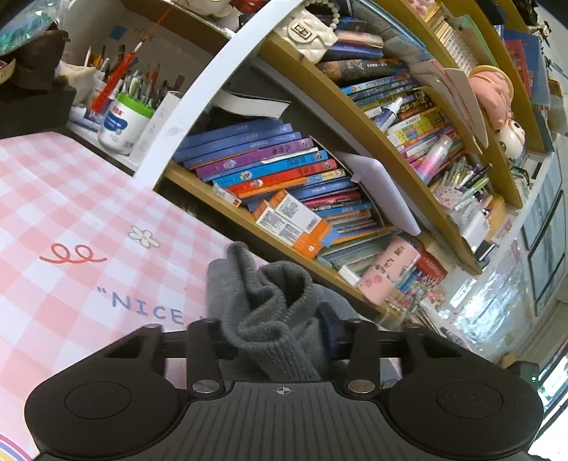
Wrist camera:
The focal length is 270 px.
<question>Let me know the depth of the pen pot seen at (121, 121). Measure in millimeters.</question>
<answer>I'd say 369 mm.</answer>
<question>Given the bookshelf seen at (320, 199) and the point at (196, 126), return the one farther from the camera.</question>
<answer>Looks like the bookshelf seen at (320, 199).</answer>
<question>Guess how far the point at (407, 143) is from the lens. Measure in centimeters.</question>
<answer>It's 54.9 cm away.</answer>
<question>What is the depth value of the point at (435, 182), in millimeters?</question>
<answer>Close to 635 mm.</answer>
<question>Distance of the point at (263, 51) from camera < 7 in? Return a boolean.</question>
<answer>false</answer>
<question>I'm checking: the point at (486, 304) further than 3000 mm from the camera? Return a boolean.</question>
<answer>false</answer>
